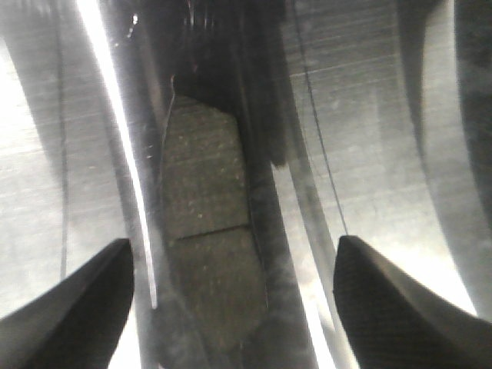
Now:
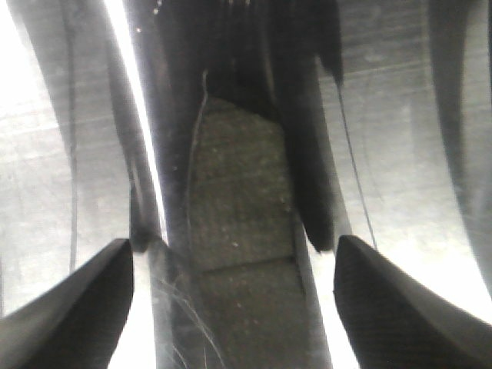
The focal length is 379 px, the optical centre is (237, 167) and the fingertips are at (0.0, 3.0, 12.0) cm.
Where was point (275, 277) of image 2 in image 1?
[234, 242]
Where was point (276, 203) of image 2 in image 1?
[232, 180]
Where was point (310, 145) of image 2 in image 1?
[262, 132]
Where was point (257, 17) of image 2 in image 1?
[213, 32]
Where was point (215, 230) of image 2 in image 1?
[183, 204]
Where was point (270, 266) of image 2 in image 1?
[230, 233]
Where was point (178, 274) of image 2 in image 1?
[154, 248]
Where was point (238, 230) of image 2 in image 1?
[202, 204]
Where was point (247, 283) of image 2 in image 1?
[211, 248]
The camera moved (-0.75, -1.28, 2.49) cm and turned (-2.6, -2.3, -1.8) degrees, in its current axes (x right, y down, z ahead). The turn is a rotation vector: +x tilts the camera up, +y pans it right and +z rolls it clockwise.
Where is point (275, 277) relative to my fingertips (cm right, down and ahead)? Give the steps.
In image 1: (234, 242)
Lens distortion: small
Without the rotation = (234, 242) rotated by (2.6, 2.3, 1.8) degrees = (247, 224)
Parallax in y = 224 - 277 = -53 px
Pixels from centre = 224 - 167 = 57 px
Depth = (focal length * move down - pixels from centre * move ahead) / parallax = (379 * (-1.28) - 57 * 2.49) / (-53) = (-485.12 - 141.93) / (-53) = -627.05 / (-53) = 11.8 cm
Right of the camera = (x - centre x) * depth / focal length = (275 - 237) * 11.8 / 379 = 1.2 cm
Down from the camera = (y - centre y) * depth / focal length = (277 - 167) * 11.8 / 379 = 3.4 cm
Offset = (right, down, depth) - fingertips = (1.2, 3.4, 11.8) - (0.0, 3.0, 12.0) = (1.2, 0.4, -0.2) cm
Would closing now pinch that exact spot? yes
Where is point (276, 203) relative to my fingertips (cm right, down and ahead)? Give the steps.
In image 1: (232, 180)
Lens distortion: small
Without the rotation = (232, 180) rotated by (2.6, 2.3, 1.8) degrees = (247, 163)
Parallax in y = 163 - 203 = -40 px
Pixels from centre = 163 - 167 = -4 px
Depth = (focal length * move down - pixels from centre * move ahead) / parallax = (379 * (-1.28) - (-4) * 2.49) / (-40) = (-485.12 - (-9.96)) / (-40) = -475.16 / (-40) = 11.9 cm
Right of the camera = (x - centre x) * depth / focal length = (276 - 237) * 11.9 / 379 = 1.2 cm
Down from the camera = (y - centre y) * depth / focal length = (203 - 167) * 11.9 / 379 = 1.1 cm
Offset = (right, down, depth) - fingertips = (1.2, 1.1, 11.9) - (0.0, 3.0, 12.0) = (1.2, -1.9, -0.1) cm
Would closing now pinch that exact spot? no
